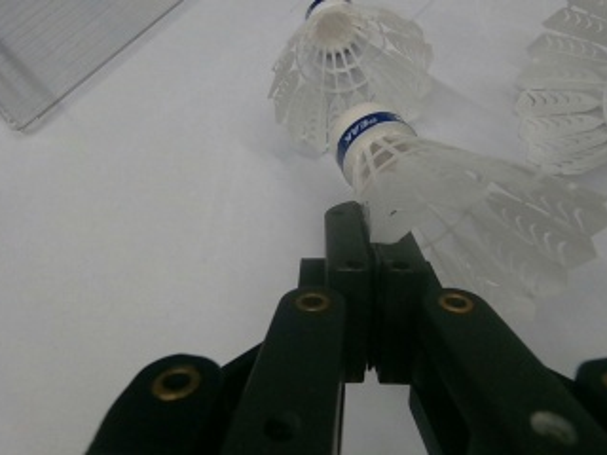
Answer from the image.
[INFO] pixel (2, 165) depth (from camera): 228 millimeters
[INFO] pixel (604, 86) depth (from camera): 160 millimeters
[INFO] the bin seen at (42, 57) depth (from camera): 256 millimeters
